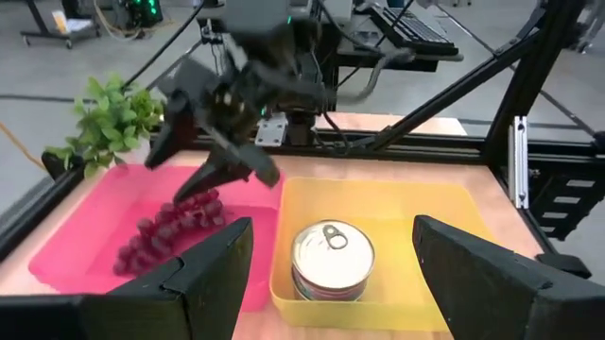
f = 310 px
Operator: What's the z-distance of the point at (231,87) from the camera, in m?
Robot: Depth: 0.29 metres.
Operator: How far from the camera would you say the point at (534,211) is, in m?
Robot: I'd say 0.62 metres.
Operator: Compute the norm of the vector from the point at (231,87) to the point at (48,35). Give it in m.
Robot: Roughly 4.82 metres in a straight line.
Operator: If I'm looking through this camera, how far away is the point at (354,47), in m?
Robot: 0.89 metres from the camera.
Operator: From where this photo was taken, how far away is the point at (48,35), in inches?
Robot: Depth: 145 inches.
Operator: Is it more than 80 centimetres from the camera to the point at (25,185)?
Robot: yes
